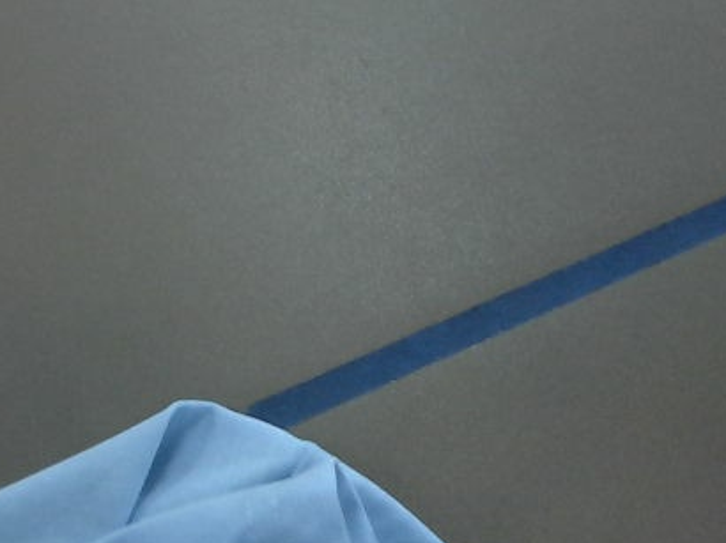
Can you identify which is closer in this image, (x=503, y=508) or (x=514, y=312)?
(x=503, y=508)

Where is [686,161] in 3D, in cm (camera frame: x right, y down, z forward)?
(9.7, -3.3, 25.1)

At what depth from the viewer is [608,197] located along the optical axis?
0.808 feet

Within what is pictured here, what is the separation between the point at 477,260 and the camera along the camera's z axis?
238mm

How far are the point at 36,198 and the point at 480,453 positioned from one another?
0.158m

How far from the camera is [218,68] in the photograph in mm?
278

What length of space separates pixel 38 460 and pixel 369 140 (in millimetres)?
136

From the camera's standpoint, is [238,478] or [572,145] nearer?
[238,478]

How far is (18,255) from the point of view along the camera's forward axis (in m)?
0.246

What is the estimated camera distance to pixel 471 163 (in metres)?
0.255

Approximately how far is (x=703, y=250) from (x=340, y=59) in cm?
12.9

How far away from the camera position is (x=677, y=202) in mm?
244

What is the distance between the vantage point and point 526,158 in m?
0.255

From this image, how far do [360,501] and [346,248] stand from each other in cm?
7.2

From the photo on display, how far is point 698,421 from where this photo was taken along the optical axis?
0.700ft

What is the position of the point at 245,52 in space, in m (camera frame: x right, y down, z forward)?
(-0.041, -0.077, 0.281)

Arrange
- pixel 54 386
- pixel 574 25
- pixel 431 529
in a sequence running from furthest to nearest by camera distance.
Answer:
pixel 574 25 > pixel 54 386 > pixel 431 529

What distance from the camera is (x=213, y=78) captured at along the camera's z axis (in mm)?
276

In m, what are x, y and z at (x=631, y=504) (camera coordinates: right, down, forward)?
(0.065, 0.057, 0.204)

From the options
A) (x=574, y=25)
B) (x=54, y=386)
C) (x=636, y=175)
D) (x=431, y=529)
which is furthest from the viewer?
(x=574, y=25)

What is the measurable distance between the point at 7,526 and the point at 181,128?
132mm

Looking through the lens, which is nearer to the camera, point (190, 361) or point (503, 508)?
point (503, 508)

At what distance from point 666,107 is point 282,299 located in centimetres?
13.5
